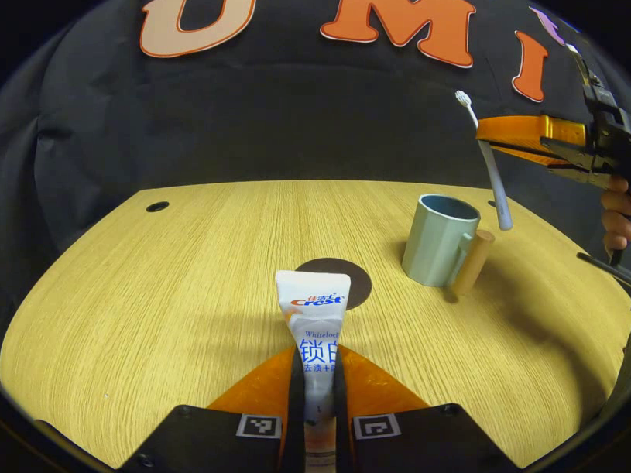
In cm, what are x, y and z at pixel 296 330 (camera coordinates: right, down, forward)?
(-1.0, 5.9, 12.9)

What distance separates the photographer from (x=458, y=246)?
237 millimetres

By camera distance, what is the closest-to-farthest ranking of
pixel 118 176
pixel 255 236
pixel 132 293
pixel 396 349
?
pixel 396 349 < pixel 132 293 < pixel 255 236 < pixel 118 176

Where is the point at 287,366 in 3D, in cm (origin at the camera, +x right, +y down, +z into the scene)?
(-1.5, 7.7, 11.2)

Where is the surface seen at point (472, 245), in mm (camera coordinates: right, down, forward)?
(155, 9, 209)

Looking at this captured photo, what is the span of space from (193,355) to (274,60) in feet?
2.249

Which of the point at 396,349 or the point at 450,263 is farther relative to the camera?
the point at 450,263

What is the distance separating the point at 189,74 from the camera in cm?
45.1

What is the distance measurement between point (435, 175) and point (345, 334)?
68.0cm

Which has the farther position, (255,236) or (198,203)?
(198,203)

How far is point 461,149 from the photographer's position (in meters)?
0.645

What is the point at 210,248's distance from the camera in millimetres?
333

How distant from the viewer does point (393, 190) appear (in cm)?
59.0

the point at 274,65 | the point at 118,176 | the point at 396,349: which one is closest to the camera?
the point at 396,349

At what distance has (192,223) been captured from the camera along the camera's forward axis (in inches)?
15.71

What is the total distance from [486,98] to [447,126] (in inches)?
7.83

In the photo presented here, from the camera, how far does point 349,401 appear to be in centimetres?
8.0

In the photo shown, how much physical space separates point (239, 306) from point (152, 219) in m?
0.319

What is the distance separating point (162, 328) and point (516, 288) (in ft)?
1.505

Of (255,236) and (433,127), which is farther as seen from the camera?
(433,127)

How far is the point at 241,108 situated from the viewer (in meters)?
0.535

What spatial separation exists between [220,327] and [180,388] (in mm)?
83

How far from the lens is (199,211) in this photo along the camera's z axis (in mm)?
440
